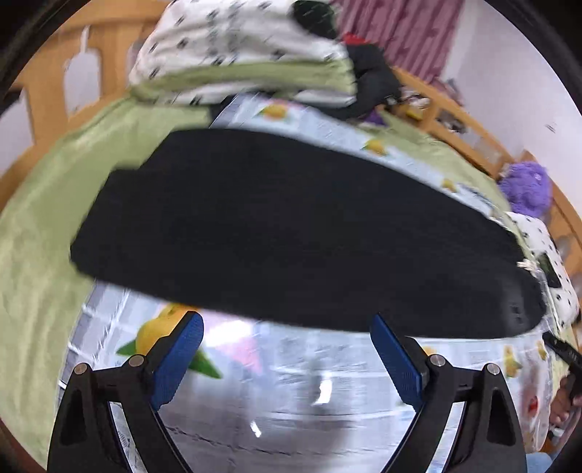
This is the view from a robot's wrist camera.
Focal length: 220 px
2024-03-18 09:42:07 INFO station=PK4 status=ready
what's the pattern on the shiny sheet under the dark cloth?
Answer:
it has colorful fruit-like shapes with green leaves on a pale background.
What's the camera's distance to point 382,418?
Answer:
14.2 cm
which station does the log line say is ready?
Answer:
PK4
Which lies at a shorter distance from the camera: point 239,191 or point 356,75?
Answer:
point 239,191
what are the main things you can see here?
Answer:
dark folded garment, printed sheet, bed, pillow, curtain, gripper fingers
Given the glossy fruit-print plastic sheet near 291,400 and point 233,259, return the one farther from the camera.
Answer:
point 233,259
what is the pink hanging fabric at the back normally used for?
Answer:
covering a window
